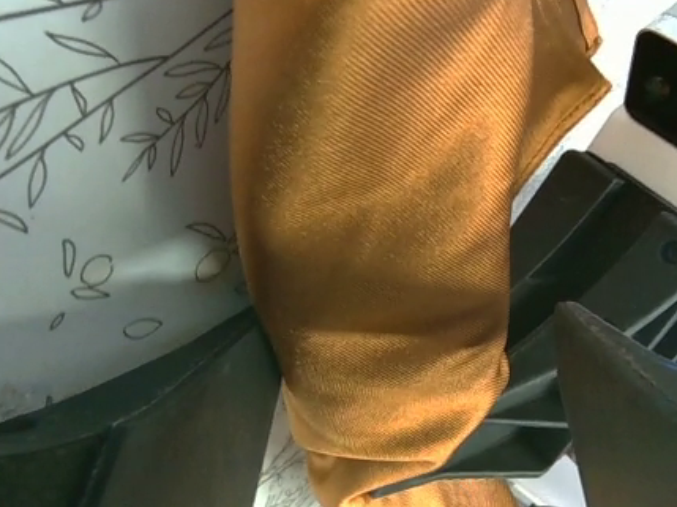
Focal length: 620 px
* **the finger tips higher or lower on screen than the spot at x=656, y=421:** higher
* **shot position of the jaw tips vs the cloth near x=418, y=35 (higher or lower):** lower
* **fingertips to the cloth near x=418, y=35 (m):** 0.079
